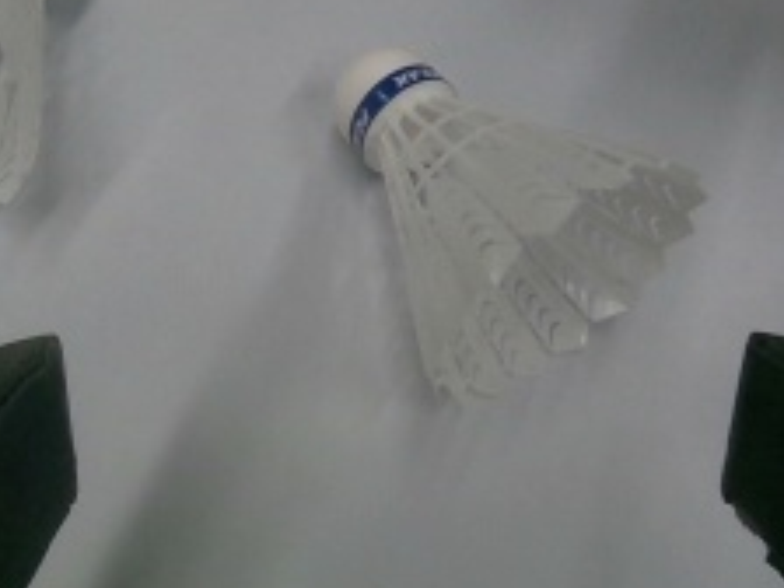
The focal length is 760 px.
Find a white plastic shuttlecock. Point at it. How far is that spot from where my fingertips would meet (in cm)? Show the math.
Where the fingertips would meet: pixel (387, 372), depth ~ 11.4 cm
White plastic shuttlecock: pixel (540, 211), depth ~ 13.0 cm
Ahead = object depth - fingertip depth = 13.0 - 11.4 = 1.6 cm
Right of the fingertips ~ 2.8 cm
Down from the fingertips ~ -2.6 cm
Straight-line distance = sqrt(ahead**2 + right**2 + down**2) = sqrt(1.6**2 + 2.8**2 + (-2.6)**2) = 4.1 cm
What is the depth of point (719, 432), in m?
0.18
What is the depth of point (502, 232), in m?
0.13
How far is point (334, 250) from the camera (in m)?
0.18
